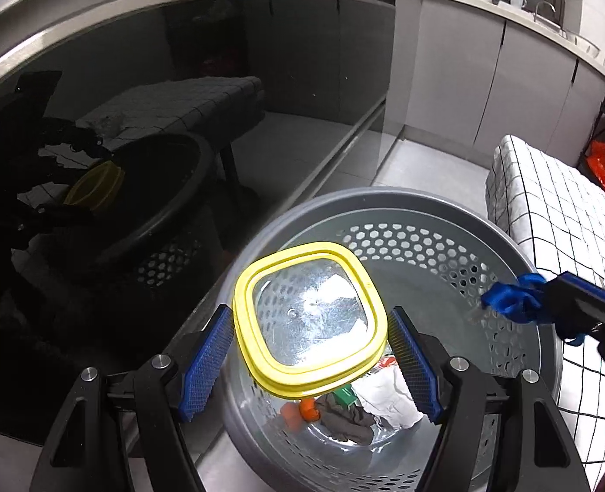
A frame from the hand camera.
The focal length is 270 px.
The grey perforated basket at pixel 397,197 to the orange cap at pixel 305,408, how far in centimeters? 29.0 cm
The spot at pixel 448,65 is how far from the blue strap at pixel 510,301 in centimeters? 114.0 cm
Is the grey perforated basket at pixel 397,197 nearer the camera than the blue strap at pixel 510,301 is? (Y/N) N
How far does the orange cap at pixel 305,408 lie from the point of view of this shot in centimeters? 31.5 cm
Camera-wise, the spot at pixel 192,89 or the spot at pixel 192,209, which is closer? the spot at pixel 192,89
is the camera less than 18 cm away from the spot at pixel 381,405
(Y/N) N
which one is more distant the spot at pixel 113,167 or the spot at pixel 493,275 the spot at pixel 493,275
